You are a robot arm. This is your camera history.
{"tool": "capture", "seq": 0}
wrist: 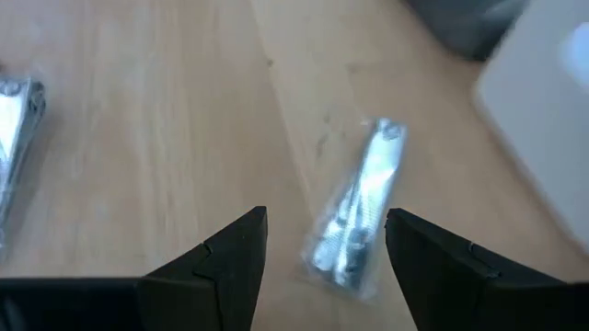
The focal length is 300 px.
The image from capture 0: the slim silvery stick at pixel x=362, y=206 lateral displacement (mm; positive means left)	-18
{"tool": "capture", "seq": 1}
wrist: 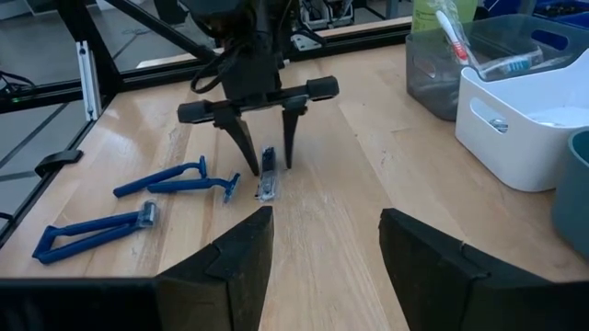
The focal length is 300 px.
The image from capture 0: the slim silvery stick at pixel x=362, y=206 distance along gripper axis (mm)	21
